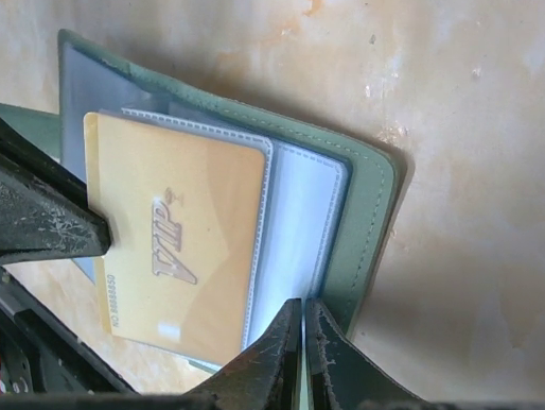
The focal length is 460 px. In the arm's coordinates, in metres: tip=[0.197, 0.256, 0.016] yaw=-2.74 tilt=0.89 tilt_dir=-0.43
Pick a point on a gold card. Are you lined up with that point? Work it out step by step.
Gold card: pixel (175, 182)
Spot straight below the gripper: (317, 302)
Offset right in the image ~ -0.031 m
Offset up in the image ~ 0.040 m
Image right, in the arm's axes = (cos(yaw), sin(yaw)) = (cos(-2.74), sin(-2.74)) = (-0.920, -0.391)
Image up, in the arm's axes = (-sin(yaw), cos(yaw)) = (0.391, -0.920)
Move = offset right * image right + offset up * image up = -0.031 * (-0.920, -0.391) + 0.040 * (0.391, -0.920) = (0.044, -0.025) m
Target = tip + move = (0.197, 0.256) + (0.044, -0.025) = (0.241, 0.231) m
Length of the move = sqrt(0.044**2 + (-0.025)**2) = 0.051 m
Lined up (within 0.02 m)? 0.051 >= 0.02, so no
